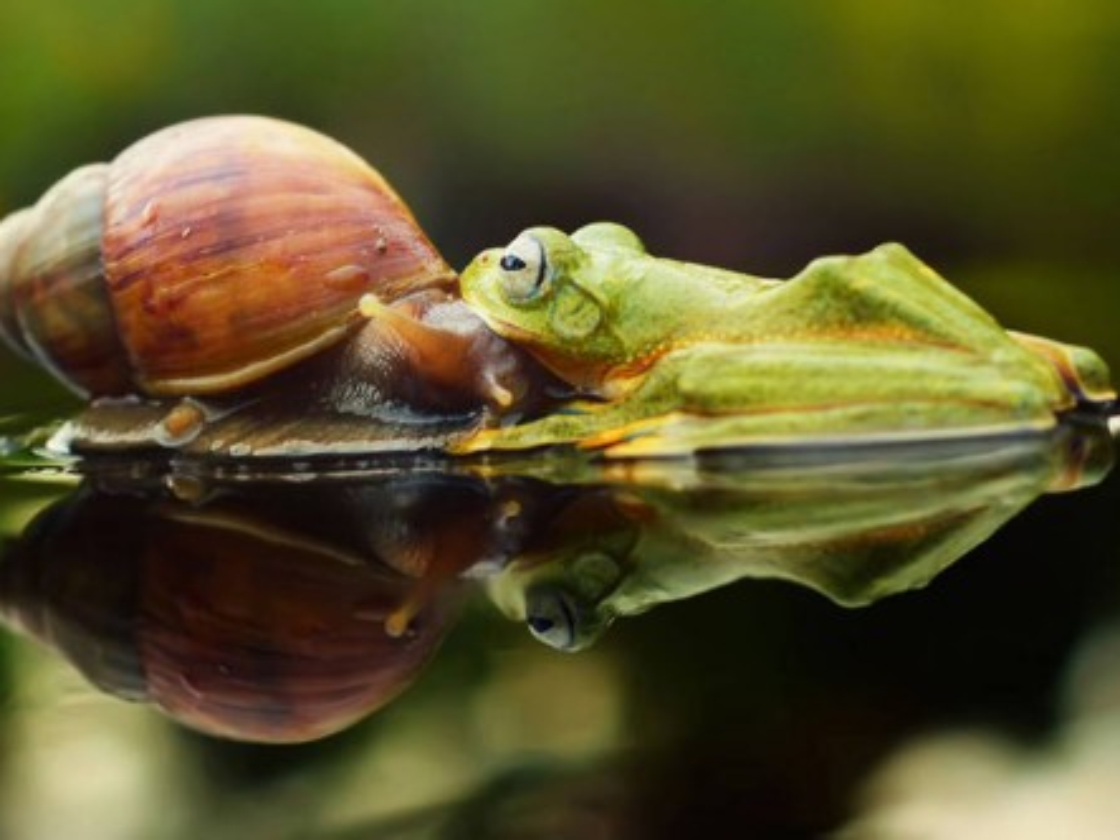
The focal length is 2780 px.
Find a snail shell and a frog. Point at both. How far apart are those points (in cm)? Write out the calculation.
Snail shell: pixel (195, 259), depth ≈ 35.6 cm
Frog: pixel (757, 350), depth ≈ 33.2 cm
Difference in the image plane ≈ 7.1 cm
Depth difference = 35.6 - 33.2 = 2.4 cm
Straight-line distance = sqrt(difference in the image plane^2 + depth difference^2) = sqrt(7.1^2 + 2.4^2) = 7.5 cm
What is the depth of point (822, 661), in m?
0.26
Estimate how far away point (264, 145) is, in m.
0.36
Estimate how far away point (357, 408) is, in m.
0.36
